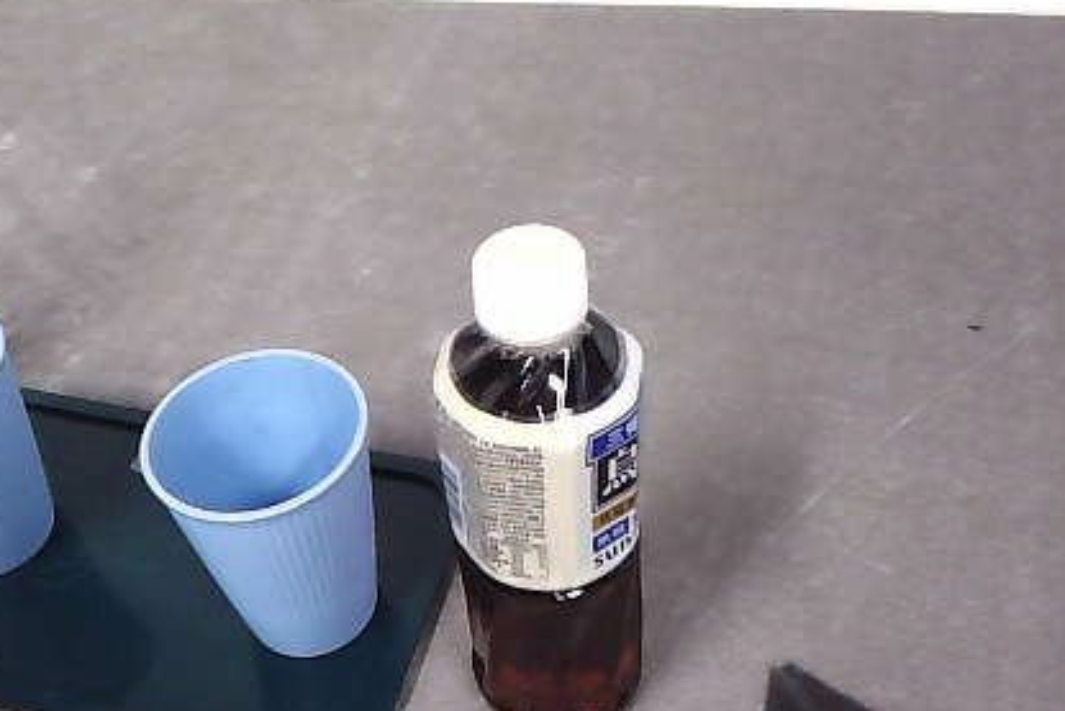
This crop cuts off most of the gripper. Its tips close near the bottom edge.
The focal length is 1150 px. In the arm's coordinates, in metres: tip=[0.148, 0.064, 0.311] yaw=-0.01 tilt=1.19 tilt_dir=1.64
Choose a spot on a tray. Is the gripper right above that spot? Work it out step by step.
Tray: pixel (124, 666)
Where the gripper would land: below the picture
Gap right in the picture ≈ -0.155 m
Gap up in the picture ≈ 0.208 m
Picture right, in the arm's axes = (cos(yaw), sin(yaw)) = (cos(-0.01), sin(-0.01)) = (1.000, -0.010)
Picture up, in the arm's axes = (-sin(yaw), cos(yaw)) = (0.010, 1.000)
Move = gap right × picture right + gap up × picture up = -0.155 × (1.000, -0.010) + 0.208 × (0.010, 1.000) = (-0.153, 0.210) m
Goal = tip + move = (0.148, 0.064) + (-0.153, 0.210) = (-0.005, 0.274) m
Length of the move = √((-0.153)² + 0.210²) = 0.260 m
Lined up (within 0.02 m)? 0.260 ≥ 0.02, so no
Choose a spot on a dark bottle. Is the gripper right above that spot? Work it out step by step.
Dark bottle: pixel (553, 491)
Where the gripper would land: below the picture
Gap right in the picture ≈ 0.024 m
Gap up in the picture ≈ 0.157 m
Picture right, in the arm's axes = (cos(yaw), sin(yaw)) = (cos(-0.01), sin(-0.01)) = (1.000, -0.010)
Picture up, in the arm's axes = (-sin(yaw), cos(yaw)) = (0.010, 1.000)
Move = gap right × picture right + gap up × picture up = 0.024 × (1.000, -0.010) + 0.157 × (0.010, 1.000) = (0.026, 0.157) m
Goal = tip + move = (0.148, 0.064) + (0.026, 0.157) = (0.174, 0.221) m
Length of the move = √(0.026² + 0.157²) = 0.159 m
Lined up (within 0.02 m)? 0.159 ≥ 0.02, so no
